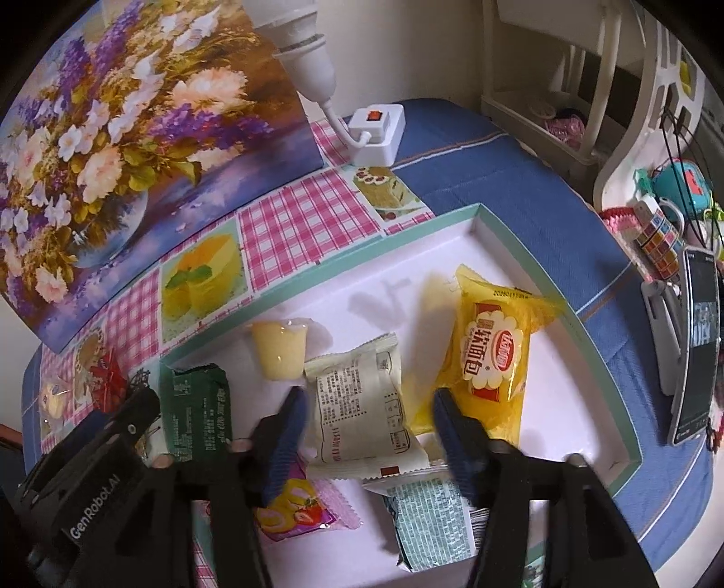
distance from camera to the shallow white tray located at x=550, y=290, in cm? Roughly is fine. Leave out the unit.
16

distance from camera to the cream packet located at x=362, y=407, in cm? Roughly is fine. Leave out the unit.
15

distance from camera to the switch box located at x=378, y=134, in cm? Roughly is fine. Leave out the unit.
24

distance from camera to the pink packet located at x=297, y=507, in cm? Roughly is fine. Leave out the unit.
12

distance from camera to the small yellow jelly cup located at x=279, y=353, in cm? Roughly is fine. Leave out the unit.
17

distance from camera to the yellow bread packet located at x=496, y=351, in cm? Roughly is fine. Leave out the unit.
13

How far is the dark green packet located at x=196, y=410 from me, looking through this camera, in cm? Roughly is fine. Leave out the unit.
16

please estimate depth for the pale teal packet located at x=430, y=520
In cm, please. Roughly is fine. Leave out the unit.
11

